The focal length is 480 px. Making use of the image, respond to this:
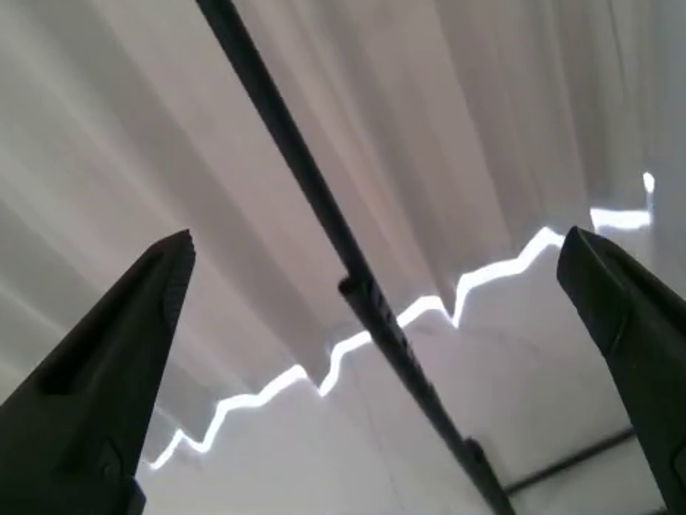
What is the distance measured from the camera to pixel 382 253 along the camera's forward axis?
1.19 meters

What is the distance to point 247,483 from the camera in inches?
45.11

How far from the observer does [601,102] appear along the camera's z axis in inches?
43.07

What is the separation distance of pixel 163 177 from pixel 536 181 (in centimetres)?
87.7

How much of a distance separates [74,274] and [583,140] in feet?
3.97

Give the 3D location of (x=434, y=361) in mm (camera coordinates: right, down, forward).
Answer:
(221, 259, 1189)

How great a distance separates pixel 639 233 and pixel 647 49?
0.43 m

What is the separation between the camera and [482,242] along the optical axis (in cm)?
125.3

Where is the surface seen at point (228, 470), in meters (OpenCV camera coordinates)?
(-0.294, 0.538, 1.191)

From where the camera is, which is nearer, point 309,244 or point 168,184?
point 168,184

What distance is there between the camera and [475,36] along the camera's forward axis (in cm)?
94.5

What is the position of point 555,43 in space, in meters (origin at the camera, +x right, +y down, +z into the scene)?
(0.441, -0.445, 0.992)

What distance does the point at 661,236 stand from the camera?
117.3 centimetres

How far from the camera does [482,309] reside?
1235 millimetres

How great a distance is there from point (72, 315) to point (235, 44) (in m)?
1.01

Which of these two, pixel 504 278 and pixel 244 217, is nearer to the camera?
pixel 244 217

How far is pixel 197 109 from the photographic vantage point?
90.0 centimetres

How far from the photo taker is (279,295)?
119.0cm

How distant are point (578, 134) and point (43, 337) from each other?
1.33 m

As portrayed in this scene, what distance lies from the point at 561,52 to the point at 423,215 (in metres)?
0.45
